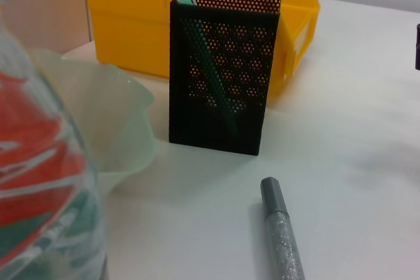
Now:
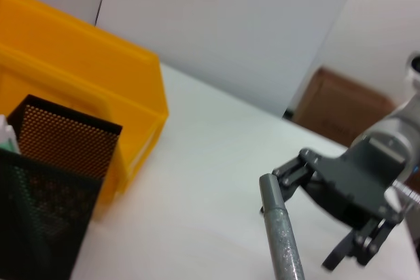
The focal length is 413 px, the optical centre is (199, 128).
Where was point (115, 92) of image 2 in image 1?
out of view
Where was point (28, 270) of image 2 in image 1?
[222, 133]
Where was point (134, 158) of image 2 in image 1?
[296, 37]
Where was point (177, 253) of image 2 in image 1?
[359, 125]
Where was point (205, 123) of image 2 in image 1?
[357, 31]
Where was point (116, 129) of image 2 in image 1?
out of view
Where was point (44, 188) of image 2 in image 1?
[225, 39]
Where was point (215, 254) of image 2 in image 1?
[401, 124]
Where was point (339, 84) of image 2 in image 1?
out of view
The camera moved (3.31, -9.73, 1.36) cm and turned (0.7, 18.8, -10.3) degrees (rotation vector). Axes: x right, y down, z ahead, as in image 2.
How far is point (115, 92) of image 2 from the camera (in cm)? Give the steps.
In image 1: out of view, so can't triangulate
Estimated depth ≈ 45.7 cm
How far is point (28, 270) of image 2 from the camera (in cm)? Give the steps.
In image 1: (222, 133)
Lens distortion: small
With the camera's turn undone = (222, 133) rotated by (-0.7, -18.8, 10.3) degrees = (83, 130)
Shift in y = 130 - 270 = -140 px
Pixels from centre = 130 - 128 = 2 px
Depth = (focal length * move down - pixels from centre * move ahead) / shift = (413 * (-9.73) - 2 * 1.36) / (-140) = (-4018.49 - 2.72) / (-140) = -4021.21 / (-140) = 28.7 cm
